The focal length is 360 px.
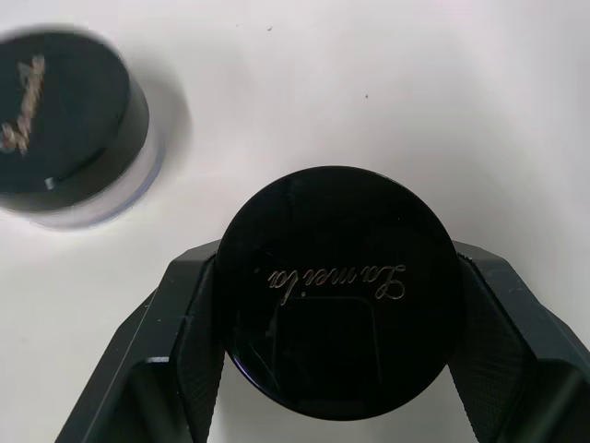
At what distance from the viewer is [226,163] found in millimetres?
125

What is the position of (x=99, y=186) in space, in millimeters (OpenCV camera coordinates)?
(-54, -9, 99)

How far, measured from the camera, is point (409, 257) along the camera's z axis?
74 millimetres

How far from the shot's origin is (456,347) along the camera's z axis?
0.076m

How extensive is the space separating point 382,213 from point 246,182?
0.059 m

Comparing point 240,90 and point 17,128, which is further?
point 240,90

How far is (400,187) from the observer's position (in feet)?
0.251

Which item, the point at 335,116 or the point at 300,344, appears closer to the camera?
the point at 300,344

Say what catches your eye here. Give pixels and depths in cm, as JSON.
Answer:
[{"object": "round black compact", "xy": [336, 221], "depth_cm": 7.5}]

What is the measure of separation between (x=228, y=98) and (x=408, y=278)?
9.7cm

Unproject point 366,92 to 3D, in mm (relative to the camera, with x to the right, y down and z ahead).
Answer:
(27, -48, 136)

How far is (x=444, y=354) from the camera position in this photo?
0.229 feet

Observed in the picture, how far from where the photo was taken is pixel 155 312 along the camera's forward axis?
62 millimetres

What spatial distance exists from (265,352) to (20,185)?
0.076m

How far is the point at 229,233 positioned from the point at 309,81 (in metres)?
0.086

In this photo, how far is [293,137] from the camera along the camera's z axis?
0.424ft

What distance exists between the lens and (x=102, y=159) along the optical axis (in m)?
0.097

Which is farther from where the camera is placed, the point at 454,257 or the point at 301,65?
the point at 301,65
